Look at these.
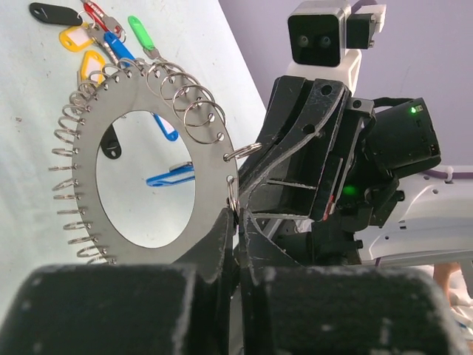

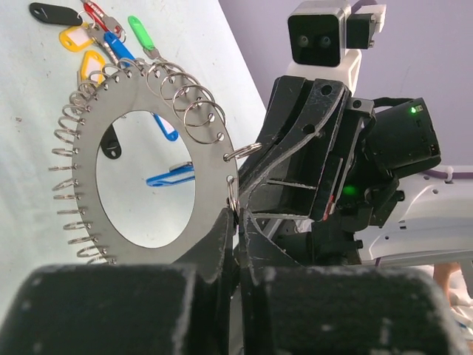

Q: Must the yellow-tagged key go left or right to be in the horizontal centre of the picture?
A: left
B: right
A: B
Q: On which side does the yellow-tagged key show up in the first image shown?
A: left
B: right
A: A
